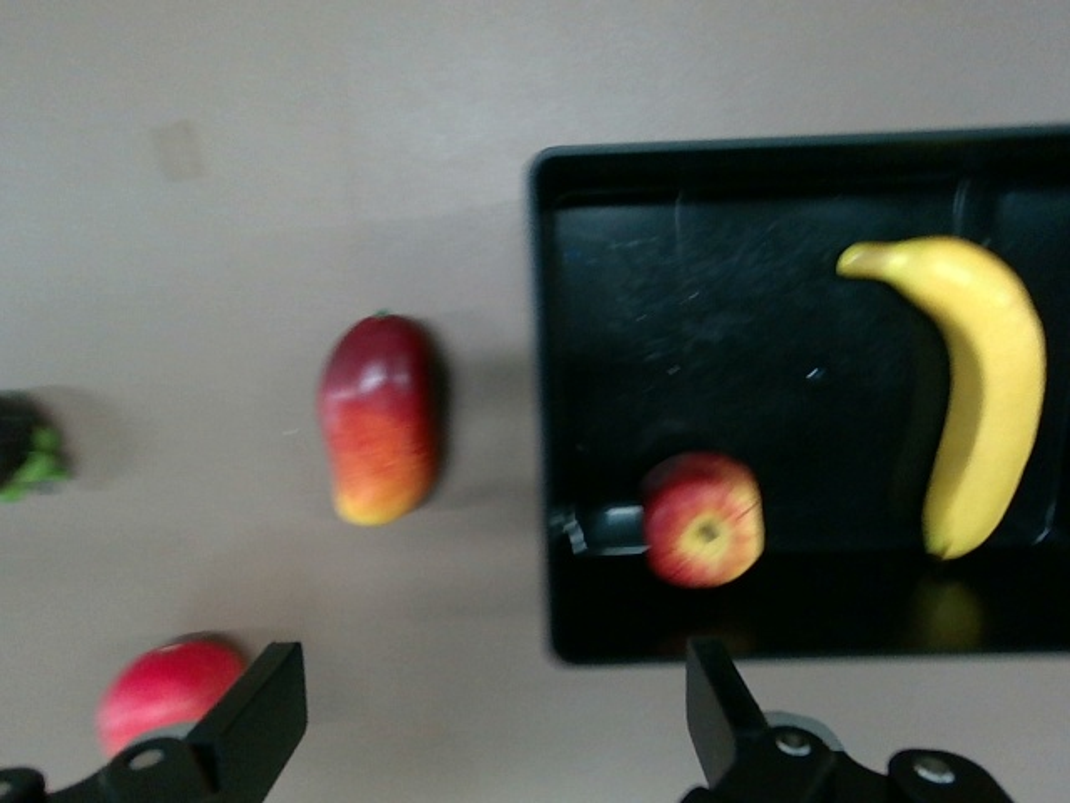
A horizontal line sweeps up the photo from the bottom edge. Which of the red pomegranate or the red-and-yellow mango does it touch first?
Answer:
The red pomegranate
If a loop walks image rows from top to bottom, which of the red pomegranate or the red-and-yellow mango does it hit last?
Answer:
The red pomegranate
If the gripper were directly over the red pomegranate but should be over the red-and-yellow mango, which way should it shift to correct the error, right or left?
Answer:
Right
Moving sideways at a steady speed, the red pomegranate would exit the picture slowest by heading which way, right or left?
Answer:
Right
